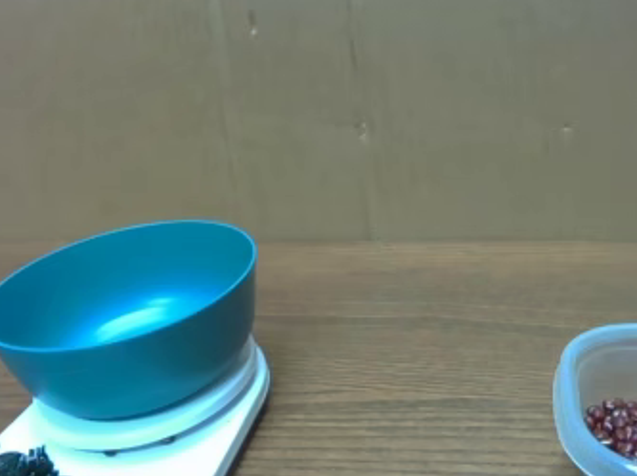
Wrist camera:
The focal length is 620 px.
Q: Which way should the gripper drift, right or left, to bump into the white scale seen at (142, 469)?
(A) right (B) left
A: (B) left
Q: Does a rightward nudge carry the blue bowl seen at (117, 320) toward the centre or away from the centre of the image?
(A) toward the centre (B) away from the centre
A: (A) toward the centre
